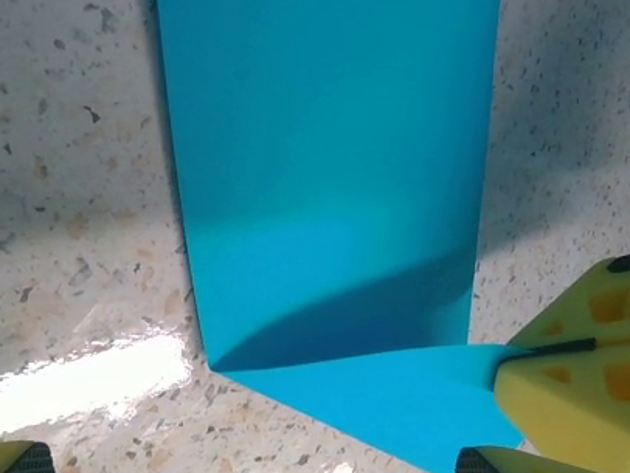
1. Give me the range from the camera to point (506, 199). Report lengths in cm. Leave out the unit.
19.7
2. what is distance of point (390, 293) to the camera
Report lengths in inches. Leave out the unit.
6.6
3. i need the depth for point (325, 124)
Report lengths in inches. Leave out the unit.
5.3
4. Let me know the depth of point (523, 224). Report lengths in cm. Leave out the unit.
20.9
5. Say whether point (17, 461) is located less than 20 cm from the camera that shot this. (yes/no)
yes
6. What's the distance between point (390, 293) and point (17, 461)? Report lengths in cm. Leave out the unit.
10.9
